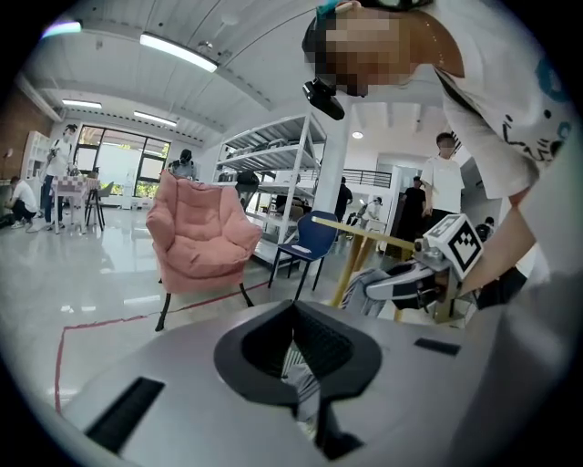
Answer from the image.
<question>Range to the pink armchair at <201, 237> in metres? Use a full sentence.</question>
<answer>In camera coordinates, the pink armchair at <201, 237> has a depth of 0.91m.</answer>
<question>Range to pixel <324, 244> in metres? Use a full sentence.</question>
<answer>In camera coordinates, pixel <324, 244> has a depth of 1.39m.</answer>
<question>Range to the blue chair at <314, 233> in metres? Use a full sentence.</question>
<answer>In camera coordinates, the blue chair at <314, 233> has a depth of 1.47m.</answer>
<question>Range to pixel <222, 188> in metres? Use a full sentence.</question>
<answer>In camera coordinates, pixel <222, 188> has a depth of 1.16m.</answer>
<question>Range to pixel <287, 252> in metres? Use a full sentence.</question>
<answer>In camera coordinates, pixel <287, 252> has a depth of 1.17m.</answer>
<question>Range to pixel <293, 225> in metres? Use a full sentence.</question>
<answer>In camera coordinates, pixel <293, 225> has a depth of 1.63m.</answer>
